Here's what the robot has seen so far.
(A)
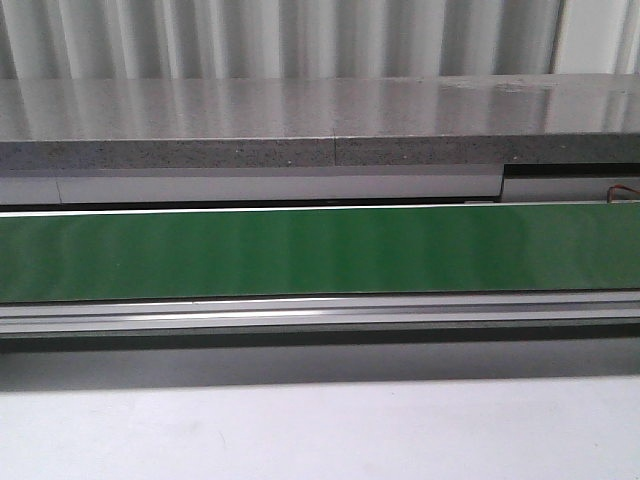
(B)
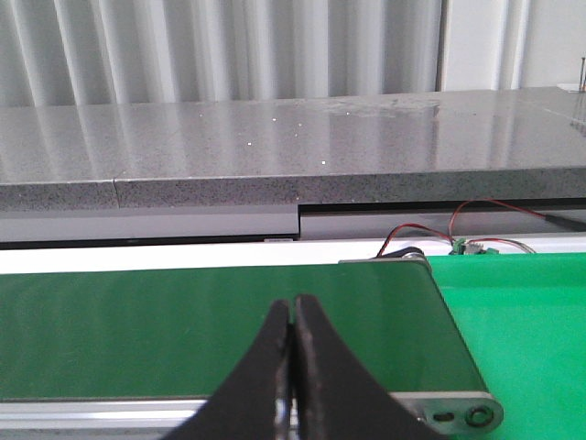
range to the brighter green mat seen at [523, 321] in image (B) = 41.4 cm
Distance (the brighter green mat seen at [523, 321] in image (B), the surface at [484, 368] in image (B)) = 8.2 cm
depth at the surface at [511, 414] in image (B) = 31.9 cm
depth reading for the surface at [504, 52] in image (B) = 98.4 cm
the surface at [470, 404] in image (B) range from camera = 25.3 cm
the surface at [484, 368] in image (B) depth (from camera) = 36.2 cm
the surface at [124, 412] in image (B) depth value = 26.5 cm
